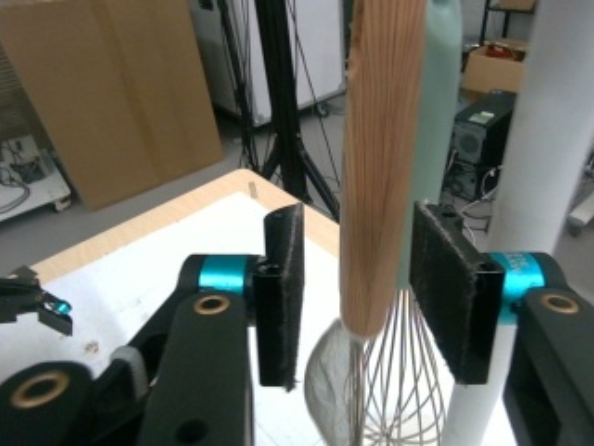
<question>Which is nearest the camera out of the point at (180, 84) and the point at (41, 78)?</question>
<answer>The point at (41, 78)</answer>
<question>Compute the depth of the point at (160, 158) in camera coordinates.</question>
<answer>2.06 m</answer>
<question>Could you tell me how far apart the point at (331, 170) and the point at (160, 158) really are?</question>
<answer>0.87 m</answer>
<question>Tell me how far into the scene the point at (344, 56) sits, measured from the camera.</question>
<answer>2.55 m</answer>
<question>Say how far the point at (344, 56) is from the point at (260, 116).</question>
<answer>0.74 m</answer>
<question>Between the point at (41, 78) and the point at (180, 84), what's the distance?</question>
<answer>0.56 m</answer>
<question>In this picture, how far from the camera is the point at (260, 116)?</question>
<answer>2.27 m</answer>
